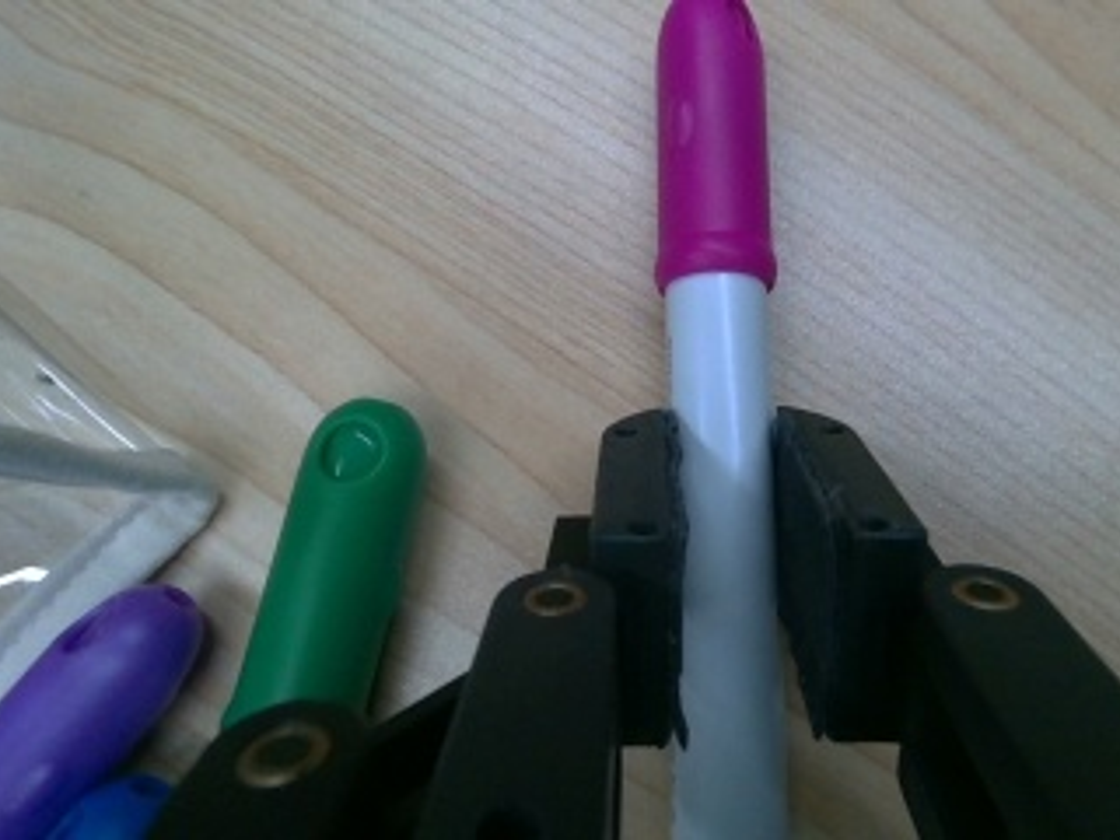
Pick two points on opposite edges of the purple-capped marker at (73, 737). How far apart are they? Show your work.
Physical span ≈ 1.6 cm
Edges: (15, 683), (110, 771)
Apparent span = sqrt((110 - 15)^2 + (771 - 683)^2) = 129 px
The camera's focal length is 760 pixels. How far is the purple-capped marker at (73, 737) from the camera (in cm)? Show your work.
Depth = focal length * physical span / apparent span = 760 * 1.6 / 129 = 9.4 cm
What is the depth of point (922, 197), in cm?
12.2
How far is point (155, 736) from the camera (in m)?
0.11
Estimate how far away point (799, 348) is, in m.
0.12
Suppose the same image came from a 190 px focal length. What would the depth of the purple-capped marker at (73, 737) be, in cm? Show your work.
Depth = focal length * physical span / apparent span = 190 * 1.6 / 129 = 2.4 cm
